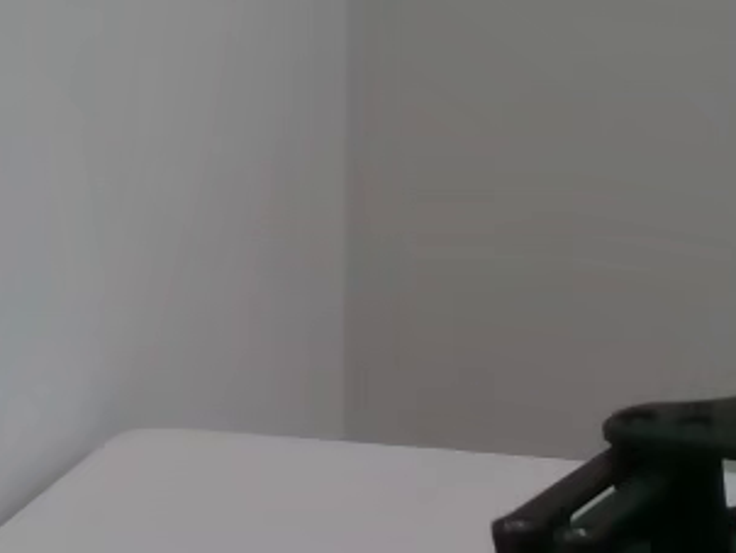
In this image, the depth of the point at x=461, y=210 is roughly 112 cm.
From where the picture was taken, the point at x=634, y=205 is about 108 cm away.
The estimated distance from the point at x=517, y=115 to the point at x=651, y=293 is 17 cm.
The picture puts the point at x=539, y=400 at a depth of 114 cm.
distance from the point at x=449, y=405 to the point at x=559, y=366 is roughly 9 cm
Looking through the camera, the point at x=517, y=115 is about 109 cm away.
